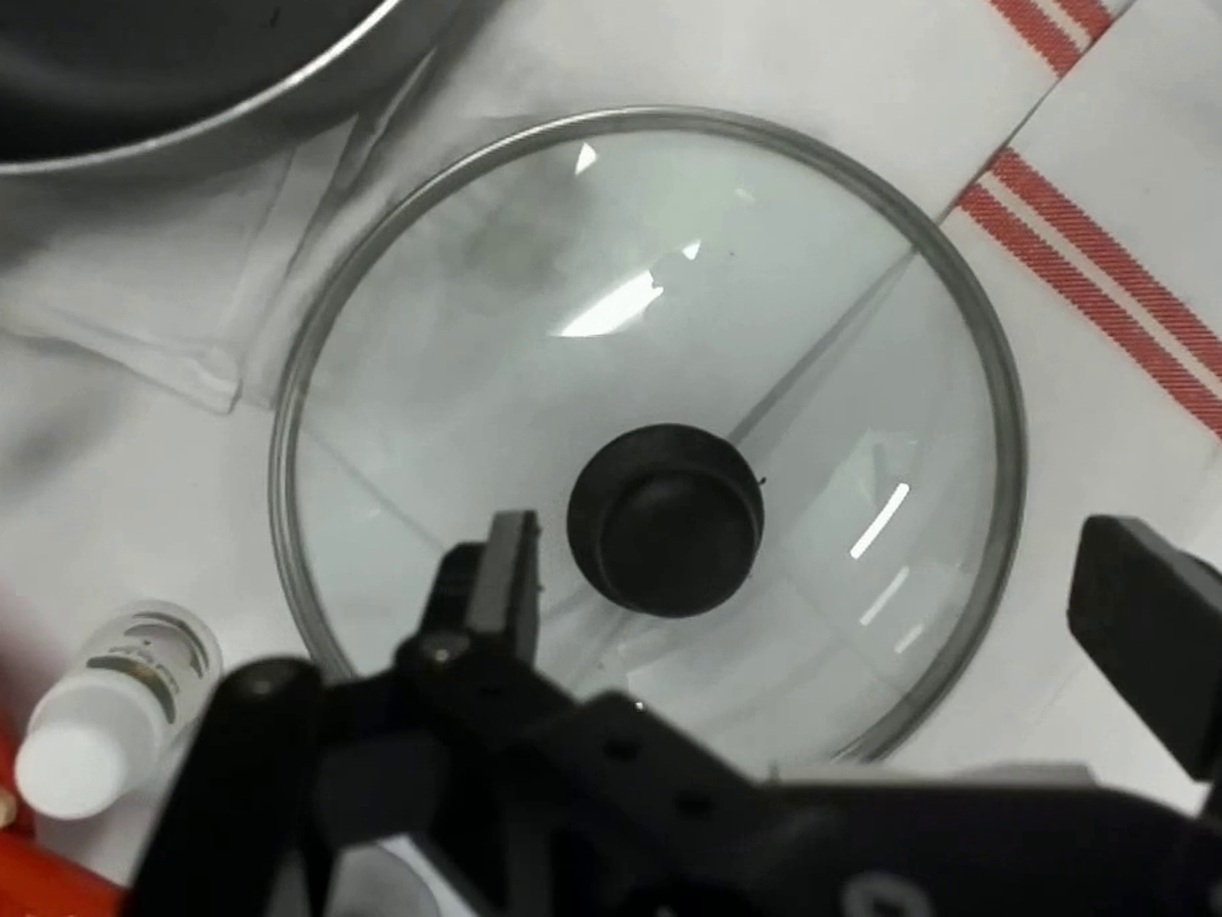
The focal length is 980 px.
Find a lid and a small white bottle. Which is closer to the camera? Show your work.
Lid: pixel (653, 336), depth ≈ 32.2 cm
Small white bottle: pixel (125, 704), depth ≈ 28.0 cm
Depths: 28.0 < 32.2
Answer: small white bottle
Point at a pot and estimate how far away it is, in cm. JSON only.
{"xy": [137, 64], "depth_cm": 29.0}
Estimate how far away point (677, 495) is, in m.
0.28
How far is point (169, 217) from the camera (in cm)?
30.4
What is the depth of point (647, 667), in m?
0.34
